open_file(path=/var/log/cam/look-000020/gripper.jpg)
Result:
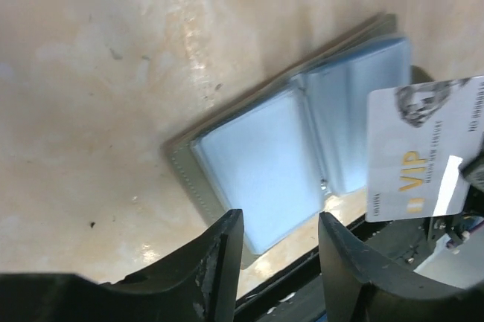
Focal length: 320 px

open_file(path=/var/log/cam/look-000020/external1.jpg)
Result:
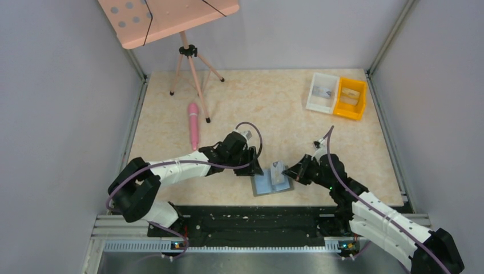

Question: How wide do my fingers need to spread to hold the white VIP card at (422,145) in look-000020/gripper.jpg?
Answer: 55 mm

